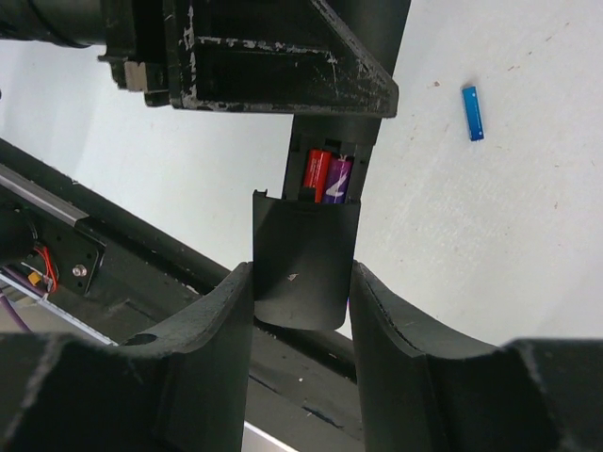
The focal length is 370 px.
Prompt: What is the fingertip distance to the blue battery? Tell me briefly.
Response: 23.1 centimeters.

